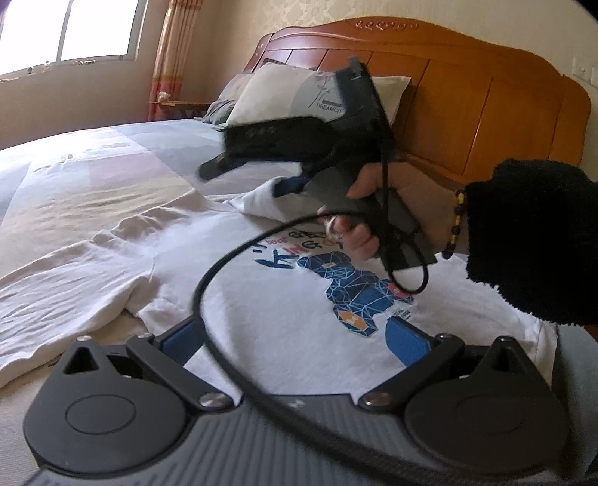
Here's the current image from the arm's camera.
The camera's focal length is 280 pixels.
Check the photo: how much farther is the surface at (344, 255) than the surface at (396, 389) (mm)? A rough figure will do. Reply in plain English.
It's 272 mm deeper.
Check the photo: how much farther is the surface at (145, 83) than the surface at (264, 246) (mm)? A rough figure will do. Reply in plain English.
It's 1438 mm deeper.
Check the photo: how much farther is the surface at (104, 62) than the surface at (129, 252) (mm)? A rough figure will do. Reply in plain English.
It's 1161 mm deeper.
